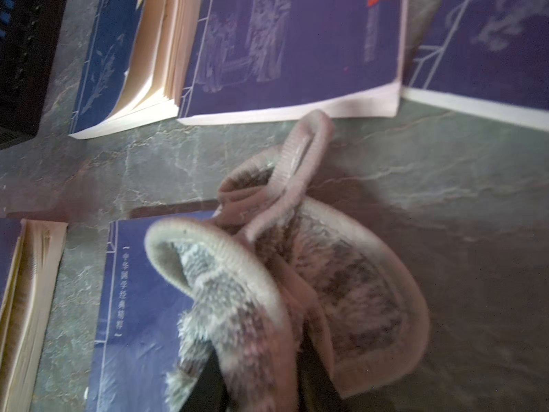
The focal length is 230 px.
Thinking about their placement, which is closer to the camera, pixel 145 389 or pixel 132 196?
pixel 145 389

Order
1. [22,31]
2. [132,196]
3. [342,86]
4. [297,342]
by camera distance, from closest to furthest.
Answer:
1. [297,342]
2. [342,86]
3. [132,196]
4. [22,31]

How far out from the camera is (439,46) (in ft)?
0.313

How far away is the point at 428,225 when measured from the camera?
0.317 feet

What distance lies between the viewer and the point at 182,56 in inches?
6.19

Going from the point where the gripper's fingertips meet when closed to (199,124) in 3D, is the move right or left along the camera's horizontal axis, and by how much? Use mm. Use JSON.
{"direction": "left", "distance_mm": 48}

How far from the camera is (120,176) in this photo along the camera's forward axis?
7.06 inches

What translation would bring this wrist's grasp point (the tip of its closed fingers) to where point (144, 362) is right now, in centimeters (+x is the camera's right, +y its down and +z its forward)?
(-7.1, 3.3, 3.3)

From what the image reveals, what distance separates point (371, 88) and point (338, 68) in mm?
18

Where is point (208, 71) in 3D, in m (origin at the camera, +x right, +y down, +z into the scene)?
(-0.043, -0.080, 0.146)

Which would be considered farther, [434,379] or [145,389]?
[145,389]

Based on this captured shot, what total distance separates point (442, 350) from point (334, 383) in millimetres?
42

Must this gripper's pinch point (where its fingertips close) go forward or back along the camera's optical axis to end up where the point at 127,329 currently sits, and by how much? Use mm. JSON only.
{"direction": "forward", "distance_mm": 41}

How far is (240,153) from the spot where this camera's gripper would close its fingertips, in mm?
91

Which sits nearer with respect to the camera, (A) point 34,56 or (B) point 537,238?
(B) point 537,238

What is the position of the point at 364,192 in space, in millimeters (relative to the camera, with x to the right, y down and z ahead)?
(41, -6, 108)

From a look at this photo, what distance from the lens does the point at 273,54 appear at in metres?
0.125

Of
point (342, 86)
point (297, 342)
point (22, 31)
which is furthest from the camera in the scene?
point (22, 31)

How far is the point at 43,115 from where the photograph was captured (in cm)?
25.4

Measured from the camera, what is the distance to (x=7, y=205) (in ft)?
0.827

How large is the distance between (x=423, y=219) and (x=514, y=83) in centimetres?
5.3

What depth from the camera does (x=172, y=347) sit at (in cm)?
12.4

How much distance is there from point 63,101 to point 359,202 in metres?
0.318

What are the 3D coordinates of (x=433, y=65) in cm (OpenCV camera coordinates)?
(6.4, -5.3, 9.6)

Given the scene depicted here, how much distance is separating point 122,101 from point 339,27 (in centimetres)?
14.9

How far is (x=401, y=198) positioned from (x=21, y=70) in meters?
0.398

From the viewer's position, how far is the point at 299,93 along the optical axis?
0.373 feet
